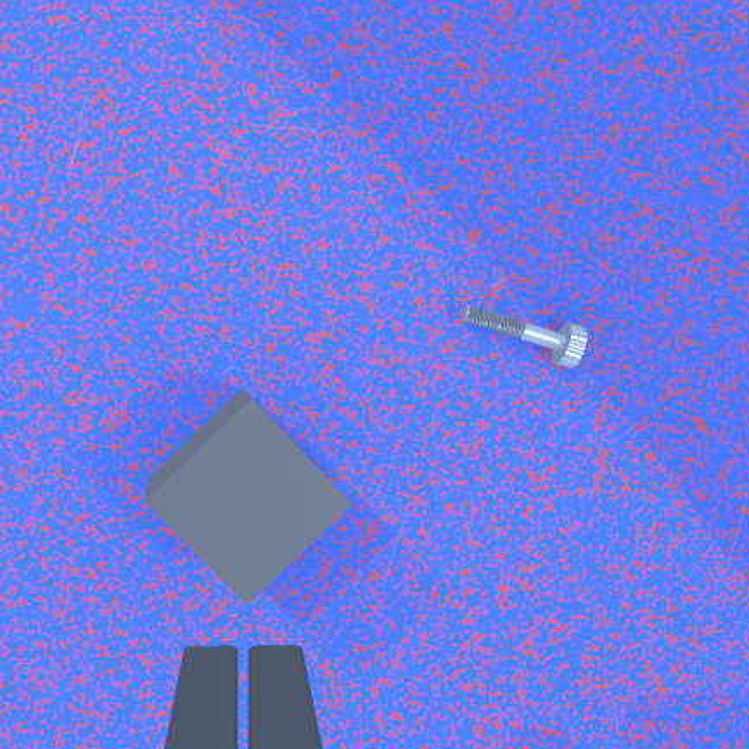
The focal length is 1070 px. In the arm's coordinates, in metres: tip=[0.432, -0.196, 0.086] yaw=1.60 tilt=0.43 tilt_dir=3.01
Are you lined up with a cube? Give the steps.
Cube: at (244, 497)
Where the gripper would land: (203, 504)
Error right in the picture ≈ 0.008 m
Error up in the picture ≈ 0.001 m
Picture right, in the arm's axes = (cos(yaw), sin(yaw)) = (cos(1.60), sin(1.60)) = (-0.029, 1.000)
Picture up, in the arm's axes = (-sin(yaw), cos(yaw)) = (-1.000, -0.029)
Move = error right · picture right + error up · picture up = 0.008 · (-0.029, 1.000) + 0.001 · (-1.000, -0.029) = (-0.001, 0.008) m
Target = tip + move = (0.432, -0.196) + (-0.001, 0.008) = (0.431, -0.188) m
Length of the move = √((-0.001)² + 0.008²) = 0.008 m
Lined up (within 0.02 m)? 0.008 < 0.02, so yes
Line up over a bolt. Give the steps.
Bolt: at (559, 341)
Where the gripper would land: (203, 504)
Error right in the picture ≈ 0.081 m
Error up in the picture ≈ 0.031 m
Picture right, in the arm's axes = (cos(yaw), sin(yaw)) = (cos(1.60), sin(1.60)) = (-0.029, 1.000)
Picture up, in the arm's axes = (-sin(yaw), cos(yaw)) = (-1.000, -0.029)
Move = error right · picture right + error up · picture up = 0.081 · (-0.029, 1.000) + 0.031 · (-1.000, -0.029) = (-0.033, 0.080) m
Target = tip + move = (0.432, -0.196) + (-0.033, 0.080) = (0.399, -0.116) m
Length of the move = √((-0.033)² + 0.080²) = 0.087 m
Already lined up (within 0.02 m)? 0.087 ≥ 0.02, so no
